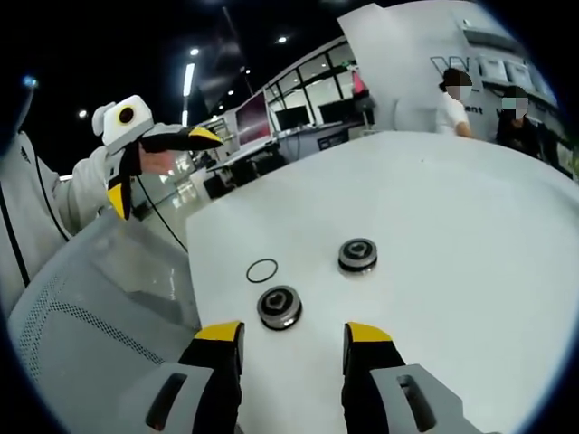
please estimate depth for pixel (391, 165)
Around 43.5 centimeters
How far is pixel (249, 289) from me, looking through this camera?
Around 21.8 centimeters
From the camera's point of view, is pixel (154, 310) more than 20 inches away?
No
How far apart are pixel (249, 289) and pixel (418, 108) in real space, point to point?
Around 209.6 centimeters
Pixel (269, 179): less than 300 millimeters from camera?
No
